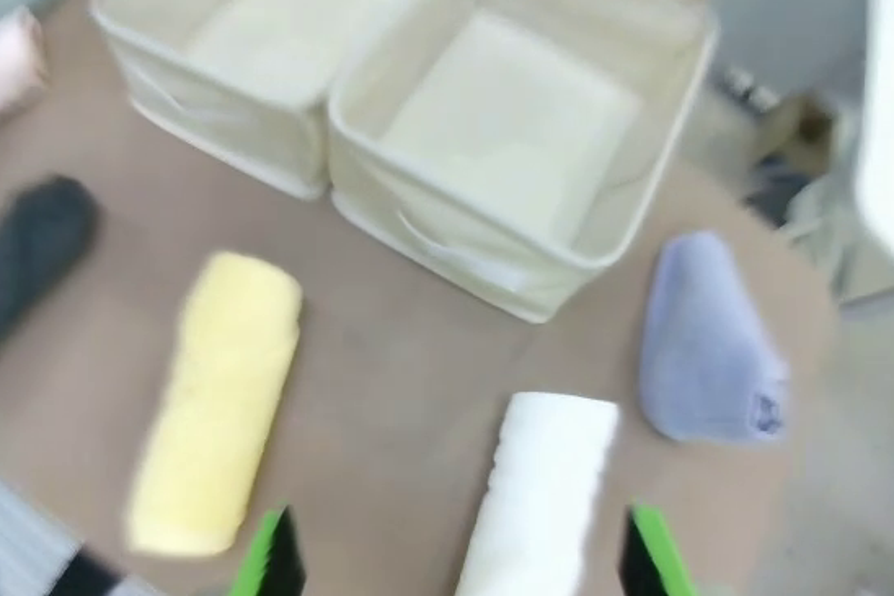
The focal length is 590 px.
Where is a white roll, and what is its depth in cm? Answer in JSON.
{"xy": [524, 560], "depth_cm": 40.5}
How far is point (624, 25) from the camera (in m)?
0.47
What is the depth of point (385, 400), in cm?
47.6
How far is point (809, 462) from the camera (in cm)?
156.8
